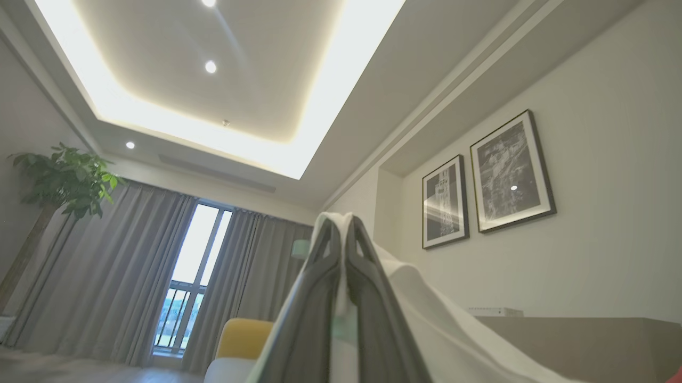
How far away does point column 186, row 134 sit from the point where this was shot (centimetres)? 292.3
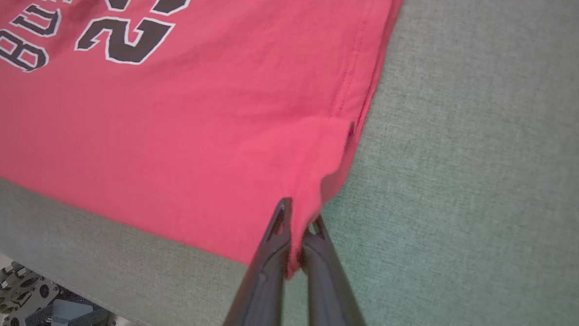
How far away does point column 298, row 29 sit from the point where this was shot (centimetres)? 17.7
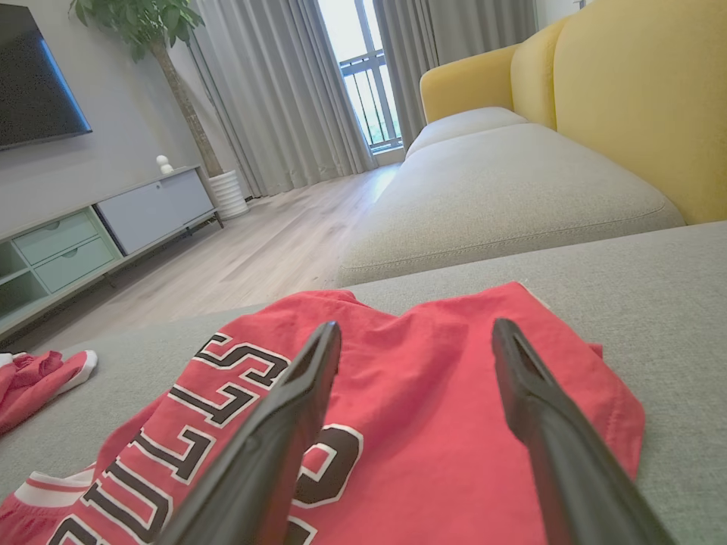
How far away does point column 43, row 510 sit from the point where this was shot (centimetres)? 24.0
